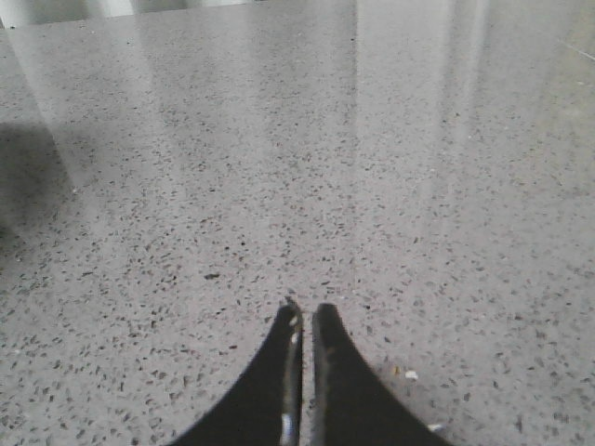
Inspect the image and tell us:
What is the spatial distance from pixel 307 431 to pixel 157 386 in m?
0.075

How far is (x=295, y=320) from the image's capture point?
0.102m

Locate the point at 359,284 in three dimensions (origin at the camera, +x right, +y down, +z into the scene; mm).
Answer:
(23, 29, 184)

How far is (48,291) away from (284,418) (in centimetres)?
16.1

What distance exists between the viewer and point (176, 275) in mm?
195

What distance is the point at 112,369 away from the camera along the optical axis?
0.160m

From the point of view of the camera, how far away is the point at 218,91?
0.357 metres

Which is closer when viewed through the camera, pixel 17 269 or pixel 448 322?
pixel 448 322

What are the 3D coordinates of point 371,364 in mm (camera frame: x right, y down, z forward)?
(24, 51, 154)

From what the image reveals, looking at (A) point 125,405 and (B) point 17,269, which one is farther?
(B) point 17,269

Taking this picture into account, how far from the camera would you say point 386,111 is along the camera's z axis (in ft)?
1.014

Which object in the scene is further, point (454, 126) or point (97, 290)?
point (454, 126)

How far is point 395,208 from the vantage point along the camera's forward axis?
222 mm

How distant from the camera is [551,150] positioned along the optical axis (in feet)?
0.838

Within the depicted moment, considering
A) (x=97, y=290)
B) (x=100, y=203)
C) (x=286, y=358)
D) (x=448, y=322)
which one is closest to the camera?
(x=286, y=358)

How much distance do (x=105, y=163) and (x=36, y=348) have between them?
13.5cm

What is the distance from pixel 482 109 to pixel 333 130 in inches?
3.98

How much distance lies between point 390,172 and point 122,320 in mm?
152

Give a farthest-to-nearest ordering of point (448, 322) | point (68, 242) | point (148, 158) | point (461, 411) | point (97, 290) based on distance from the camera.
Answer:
point (148, 158), point (68, 242), point (97, 290), point (448, 322), point (461, 411)

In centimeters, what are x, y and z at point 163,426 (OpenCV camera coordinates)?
(-4.3, 6.6, 14.1)

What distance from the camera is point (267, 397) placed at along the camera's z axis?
0.244ft

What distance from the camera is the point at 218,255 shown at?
0.203m

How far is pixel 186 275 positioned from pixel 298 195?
73 millimetres
